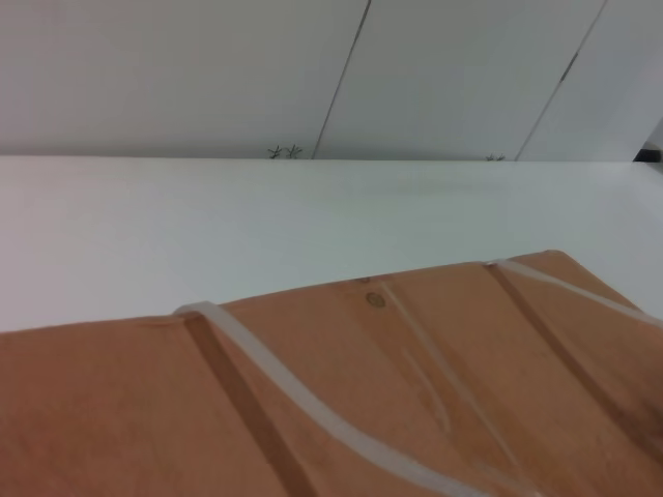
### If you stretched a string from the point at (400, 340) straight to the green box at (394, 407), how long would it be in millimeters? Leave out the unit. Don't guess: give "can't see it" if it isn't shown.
can't see it

